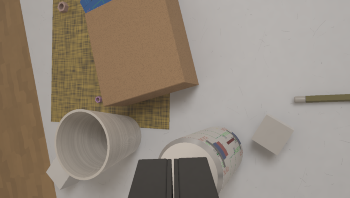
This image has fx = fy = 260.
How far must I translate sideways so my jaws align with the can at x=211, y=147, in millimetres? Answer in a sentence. To line the gripper up with the can at x=211, y=147, it needs to move 35 mm to the right.
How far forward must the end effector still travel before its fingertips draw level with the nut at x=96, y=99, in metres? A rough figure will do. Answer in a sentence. The gripper's remaining advance to be level with the nut at x=96, y=99 is 0.32 m.
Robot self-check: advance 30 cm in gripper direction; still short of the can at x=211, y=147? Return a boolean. False
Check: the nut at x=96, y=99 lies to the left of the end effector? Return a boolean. True
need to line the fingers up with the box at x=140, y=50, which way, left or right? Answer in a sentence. Relative to my fingers, the box at x=140, y=50 is on my left.
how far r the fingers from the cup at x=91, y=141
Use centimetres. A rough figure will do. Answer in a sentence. The gap from the gripper tips to the cup at x=91, y=141 is around 32 cm.
